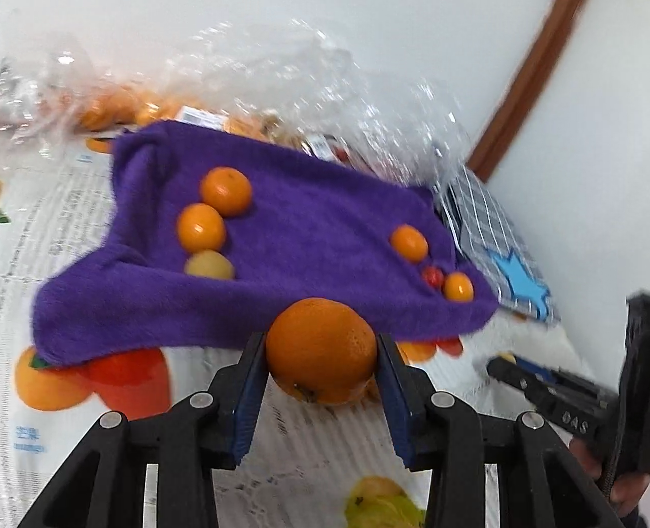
Query: Which of the yellowish fruit @ (209, 265) or the purple towel @ (275, 234) is the shorter distance from the camera?
Result: yellowish fruit
Query: How far does the camera sit from point (289, 499) (inches)? A rough figure will do.
Result: 4
Query: Which object has the greater depth, point (149, 431) or point (419, 489)?
Result: point (419, 489)
Query: depth from camera for point (294, 400)
(Unit: inches) A rough figure will do.
Result: 6
Query: What depth does the camera see point (320, 478) at (inches)? A rough figure will do.
Result: 5
Query: I want to know how far point (540, 233) is from the camera. (Unit: inches) A rough figure will do.
Result: 23
Query: Measure the yellowish fruit @ (209, 265) to the purple towel @ (275, 234), straight line. (Unit: inches) A rough figure will do.
Result: 4
Query: Does the gap between the lens and point (250, 167) exceed 8 inches? Yes or no?
Result: yes
